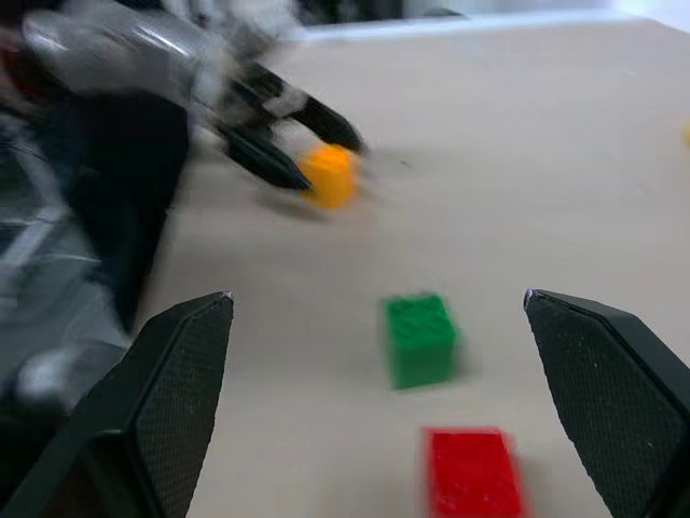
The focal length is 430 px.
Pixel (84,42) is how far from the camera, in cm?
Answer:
27.2 centimeters
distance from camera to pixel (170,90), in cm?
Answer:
28.1 centimeters
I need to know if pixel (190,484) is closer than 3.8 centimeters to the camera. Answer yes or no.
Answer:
no
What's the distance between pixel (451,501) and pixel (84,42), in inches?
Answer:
12.9 inches
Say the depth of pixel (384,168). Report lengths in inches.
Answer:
14.2 inches
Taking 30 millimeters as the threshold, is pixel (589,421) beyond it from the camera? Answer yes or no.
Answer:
yes
